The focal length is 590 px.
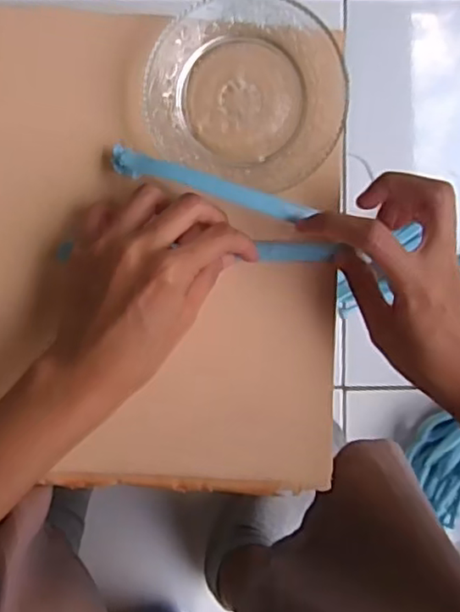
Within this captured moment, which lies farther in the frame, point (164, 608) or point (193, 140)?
point (164, 608)

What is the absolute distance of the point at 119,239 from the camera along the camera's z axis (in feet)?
1.014

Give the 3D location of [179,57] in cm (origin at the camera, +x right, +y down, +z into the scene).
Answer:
(-3.0, -14.5, 33.2)

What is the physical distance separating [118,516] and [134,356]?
38.4 centimetres

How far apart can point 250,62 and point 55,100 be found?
0.384 feet

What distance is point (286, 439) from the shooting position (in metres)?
0.369

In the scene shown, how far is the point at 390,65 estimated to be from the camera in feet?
1.965

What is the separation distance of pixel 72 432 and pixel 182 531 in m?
0.379

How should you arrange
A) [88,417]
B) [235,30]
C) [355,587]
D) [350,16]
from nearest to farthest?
[88,417] → [235,30] → [355,587] → [350,16]

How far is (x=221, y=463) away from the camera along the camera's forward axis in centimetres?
37.3

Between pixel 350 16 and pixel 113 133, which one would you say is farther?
pixel 350 16

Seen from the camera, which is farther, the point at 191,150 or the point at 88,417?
the point at 191,150

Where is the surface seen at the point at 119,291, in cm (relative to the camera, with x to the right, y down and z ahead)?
(-5.8, -0.8, 30.0)

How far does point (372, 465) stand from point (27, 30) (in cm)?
35.8

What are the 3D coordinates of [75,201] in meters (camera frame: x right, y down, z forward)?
(-0.095, -0.065, 0.349)

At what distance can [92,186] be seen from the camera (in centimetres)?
34.9

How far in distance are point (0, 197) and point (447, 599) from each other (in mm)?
331

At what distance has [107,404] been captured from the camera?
30.6cm

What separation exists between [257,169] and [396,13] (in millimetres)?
343

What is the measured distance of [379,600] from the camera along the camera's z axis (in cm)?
36.4

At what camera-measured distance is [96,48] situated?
0.324 m

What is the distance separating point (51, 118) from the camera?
13.04 inches

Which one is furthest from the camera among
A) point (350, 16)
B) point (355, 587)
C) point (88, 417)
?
point (350, 16)
